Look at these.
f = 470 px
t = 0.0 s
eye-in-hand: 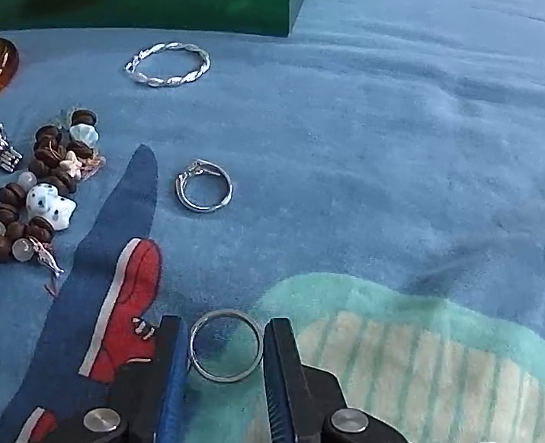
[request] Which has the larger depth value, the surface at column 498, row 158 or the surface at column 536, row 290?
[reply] surface at column 498, row 158
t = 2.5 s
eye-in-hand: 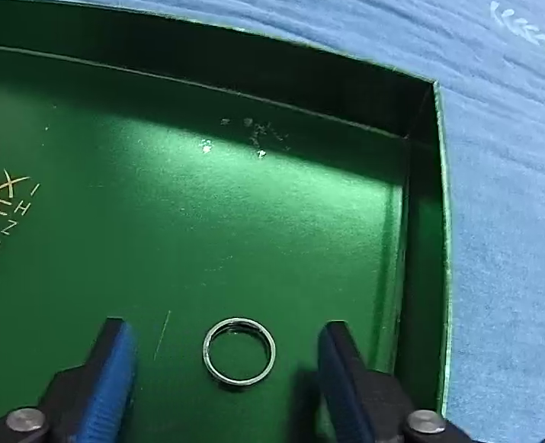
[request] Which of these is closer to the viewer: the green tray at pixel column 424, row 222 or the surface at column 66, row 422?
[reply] surface at column 66, row 422
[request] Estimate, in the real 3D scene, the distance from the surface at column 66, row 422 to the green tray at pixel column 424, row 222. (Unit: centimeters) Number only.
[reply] 12.1
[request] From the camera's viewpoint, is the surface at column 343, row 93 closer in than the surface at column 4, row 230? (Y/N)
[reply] N.
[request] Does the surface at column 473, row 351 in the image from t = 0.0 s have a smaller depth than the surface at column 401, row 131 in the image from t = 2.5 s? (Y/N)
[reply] Y.
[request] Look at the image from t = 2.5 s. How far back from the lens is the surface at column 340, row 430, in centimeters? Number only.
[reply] 9.4
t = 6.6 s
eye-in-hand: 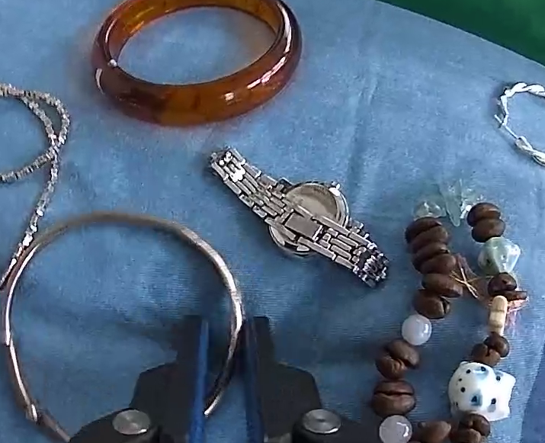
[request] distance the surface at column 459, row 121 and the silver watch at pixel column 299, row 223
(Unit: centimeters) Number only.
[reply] 7.1
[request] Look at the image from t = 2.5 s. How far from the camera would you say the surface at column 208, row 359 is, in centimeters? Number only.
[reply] 12.8
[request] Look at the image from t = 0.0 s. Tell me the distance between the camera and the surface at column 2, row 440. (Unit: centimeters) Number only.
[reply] 10.5
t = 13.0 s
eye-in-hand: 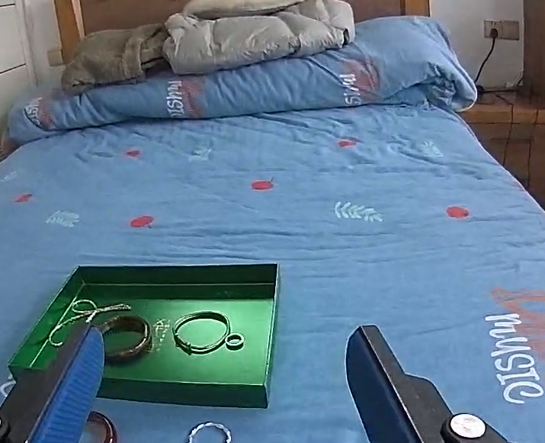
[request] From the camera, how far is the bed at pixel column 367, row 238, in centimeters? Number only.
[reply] 73.6
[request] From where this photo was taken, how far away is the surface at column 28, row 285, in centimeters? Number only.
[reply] 66.6
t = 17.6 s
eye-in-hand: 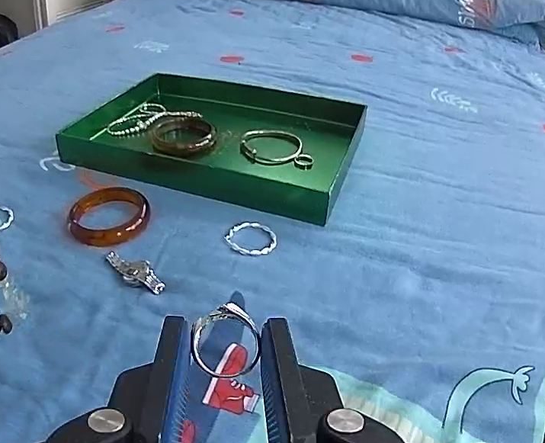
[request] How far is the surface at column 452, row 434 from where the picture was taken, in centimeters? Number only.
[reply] 25.3
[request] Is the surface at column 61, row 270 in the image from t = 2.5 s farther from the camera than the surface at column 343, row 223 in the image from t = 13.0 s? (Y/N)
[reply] N.
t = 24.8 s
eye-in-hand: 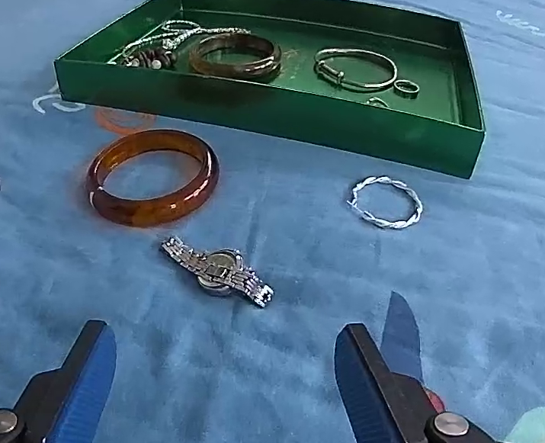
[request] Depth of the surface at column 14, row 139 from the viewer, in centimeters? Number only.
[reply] 29.0
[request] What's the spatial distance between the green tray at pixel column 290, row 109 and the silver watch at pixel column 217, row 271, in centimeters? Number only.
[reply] 11.9
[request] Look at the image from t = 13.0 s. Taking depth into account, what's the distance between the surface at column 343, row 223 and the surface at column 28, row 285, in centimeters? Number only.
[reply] 52.6
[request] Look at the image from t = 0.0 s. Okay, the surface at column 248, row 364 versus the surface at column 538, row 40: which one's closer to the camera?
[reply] surface at column 248, row 364
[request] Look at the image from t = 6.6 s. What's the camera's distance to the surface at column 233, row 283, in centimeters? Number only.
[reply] 12.1
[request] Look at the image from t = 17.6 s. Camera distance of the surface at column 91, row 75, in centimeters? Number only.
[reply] 71.3
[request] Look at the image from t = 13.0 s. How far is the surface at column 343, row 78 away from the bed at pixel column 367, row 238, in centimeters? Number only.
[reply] 78.9
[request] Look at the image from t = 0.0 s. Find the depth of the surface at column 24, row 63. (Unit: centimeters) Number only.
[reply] 23.3
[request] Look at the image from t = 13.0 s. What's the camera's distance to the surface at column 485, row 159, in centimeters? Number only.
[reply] 101.3
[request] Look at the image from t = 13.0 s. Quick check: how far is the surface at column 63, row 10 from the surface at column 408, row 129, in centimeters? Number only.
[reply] 152.4
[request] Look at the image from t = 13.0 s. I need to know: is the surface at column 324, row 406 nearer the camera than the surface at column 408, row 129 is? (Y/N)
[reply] Y.
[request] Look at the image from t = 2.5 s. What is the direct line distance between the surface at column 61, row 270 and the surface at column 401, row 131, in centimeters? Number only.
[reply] 14.7
